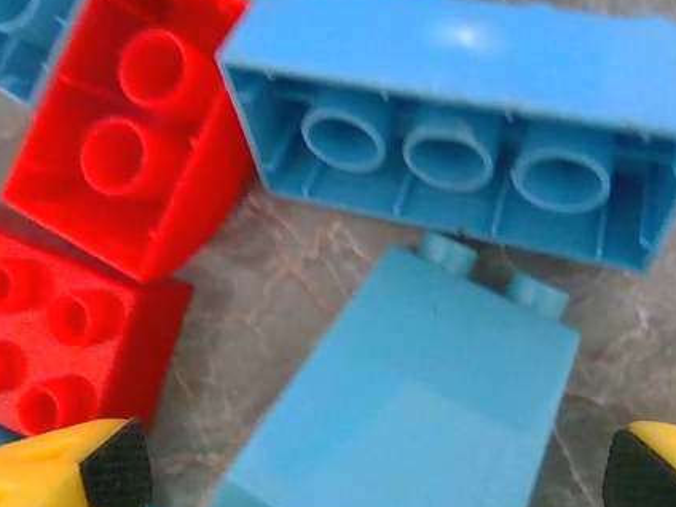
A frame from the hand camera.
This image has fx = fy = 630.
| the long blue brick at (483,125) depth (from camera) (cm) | 8 |
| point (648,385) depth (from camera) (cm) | 10 |
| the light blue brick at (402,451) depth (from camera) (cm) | 7 |
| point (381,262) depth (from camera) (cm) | 9 |
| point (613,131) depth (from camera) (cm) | 8 |
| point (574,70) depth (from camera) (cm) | 8 |
